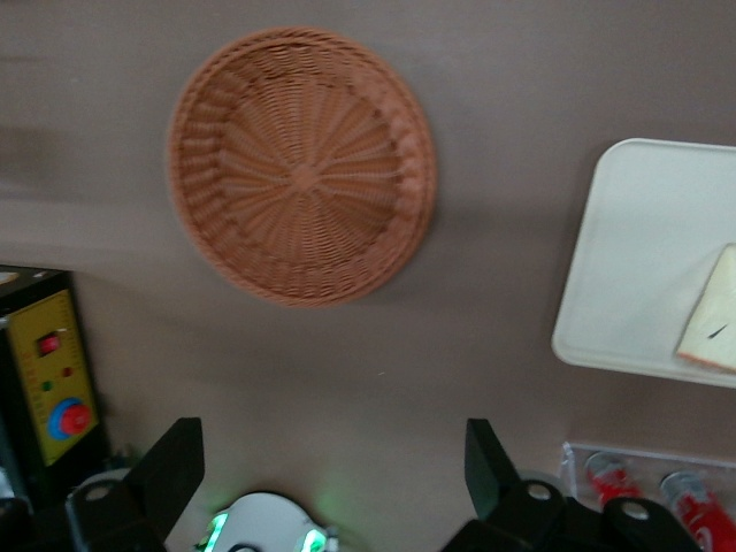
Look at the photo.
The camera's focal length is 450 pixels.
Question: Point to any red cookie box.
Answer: I can't tell, because I don't see any red cookie box.

